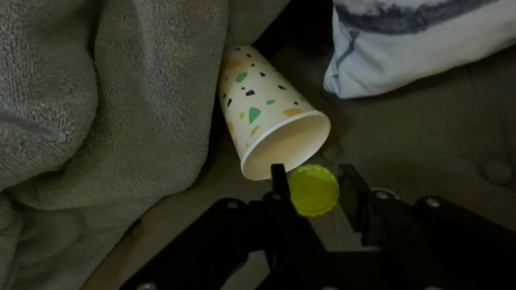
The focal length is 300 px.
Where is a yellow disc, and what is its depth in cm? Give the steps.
Pixel: (312, 180)
Edges: (310, 165), (318, 214)
Span in the image = √((318 − 310)² + (214 − 165)²) = 50 px
Actual span ≈ 2.8 cm
Depth = focal length × actual span / span in the image = 300 × 2.8 / 50 = 16.8 cm
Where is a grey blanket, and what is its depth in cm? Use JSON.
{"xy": [110, 61], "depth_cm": 22.1}
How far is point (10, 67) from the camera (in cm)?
17.5
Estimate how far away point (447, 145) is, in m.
0.251
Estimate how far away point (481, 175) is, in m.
0.234
